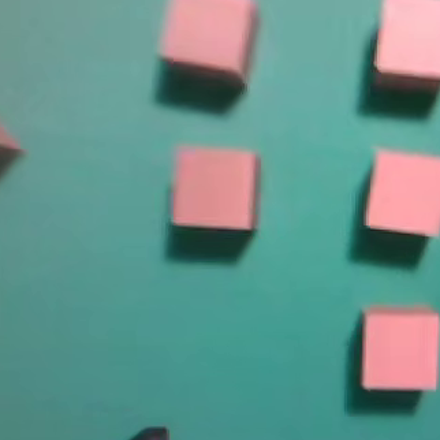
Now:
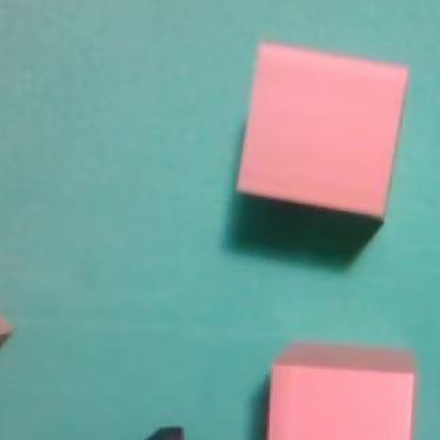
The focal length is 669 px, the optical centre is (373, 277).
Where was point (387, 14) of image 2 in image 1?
out of view
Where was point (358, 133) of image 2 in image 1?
[218, 20]
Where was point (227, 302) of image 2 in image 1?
[153, 133]
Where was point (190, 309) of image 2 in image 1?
[131, 137]
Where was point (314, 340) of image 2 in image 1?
[206, 156]
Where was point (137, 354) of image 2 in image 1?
[100, 164]
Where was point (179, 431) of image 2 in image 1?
on the gripper
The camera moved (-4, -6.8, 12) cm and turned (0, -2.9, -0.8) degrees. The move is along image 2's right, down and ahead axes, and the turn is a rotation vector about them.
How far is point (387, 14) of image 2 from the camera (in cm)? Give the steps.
In image 1: out of view, so can't triangulate
Estimated depth ≈ 16.1 cm
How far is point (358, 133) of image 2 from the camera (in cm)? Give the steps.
In image 1: (218, 20)
Lens distortion: small
With the camera's turn undone = (218, 20) rotated by (0, 2.9, 0.8) degrees = (257, 21)
Disparity in y = 21 - 133 = -112 px
Pixels from centre = 21 - 277 = -256 px
Depth = (focal length × move down - pixels from centre × move ahead) / disparity = (669 × (-6.8) - (-256) × 12) / (-112) = (-4549.2 - (-3072)) / (-112) = -1477.2 / (-112) = 13.2 cm
